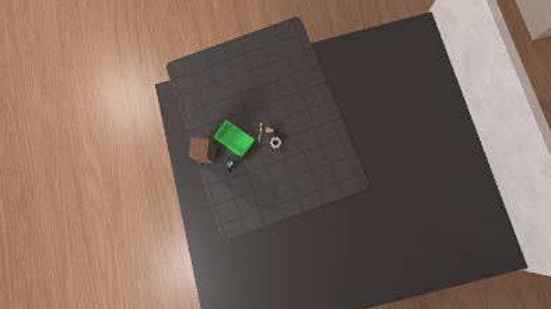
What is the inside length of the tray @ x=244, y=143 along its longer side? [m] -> 0.086 m
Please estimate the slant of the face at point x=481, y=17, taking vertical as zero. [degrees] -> 0°
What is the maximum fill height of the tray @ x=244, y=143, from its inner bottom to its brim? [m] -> 0.008 m
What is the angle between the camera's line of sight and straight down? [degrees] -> 9°
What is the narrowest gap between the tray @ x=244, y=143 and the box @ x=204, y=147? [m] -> 0.015 m
